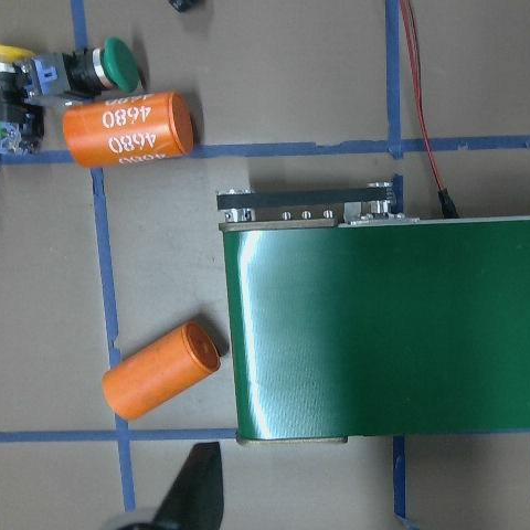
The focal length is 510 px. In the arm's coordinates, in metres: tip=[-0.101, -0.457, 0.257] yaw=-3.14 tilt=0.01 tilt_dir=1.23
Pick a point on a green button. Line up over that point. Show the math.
Green button: pixel (118, 60)
Going straight down, the gripper lands at: (355, 315)
Gap right in the image ≈ -0.165 m
Gap up in the image ≈ 0.180 m
Image right, in the arm's axes = (cos(yaw), sin(yaw)) = (cos(-3.14), sin(-3.14)) = (-1.000, -0.002)
Image up, in the arm's axes = (-sin(yaw), cos(yaw)) = (0.002, -1.000)
Move = gap right × image right + gap up × image up = -0.165 × (-1.000, -0.002) + 0.180 × (0.002, -1.000) = (0.165, -0.180) m
Target = tip + move = (-0.101, -0.457) + (0.165, -0.180) = (0.064, -0.637) m
Distance to move = √(0.165² + (-0.180)²) = 0.244 m
Lined up already (within 0.02 m)? 0.244 ≥ 0.02, so no
